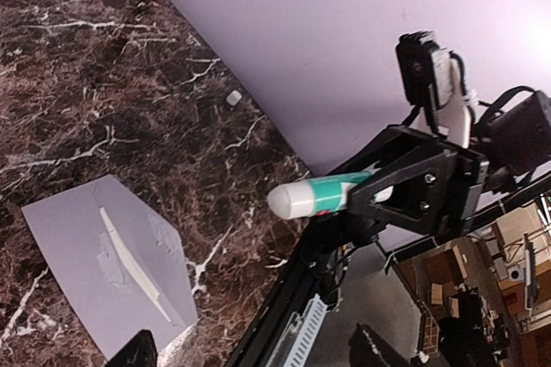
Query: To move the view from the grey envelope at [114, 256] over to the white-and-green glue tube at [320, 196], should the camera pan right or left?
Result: right
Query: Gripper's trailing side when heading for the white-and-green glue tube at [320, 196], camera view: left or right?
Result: left
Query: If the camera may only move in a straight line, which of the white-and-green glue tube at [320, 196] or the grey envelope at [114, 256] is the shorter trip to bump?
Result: the white-and-green glue tube
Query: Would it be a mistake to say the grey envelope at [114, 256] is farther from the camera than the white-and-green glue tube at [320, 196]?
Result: no
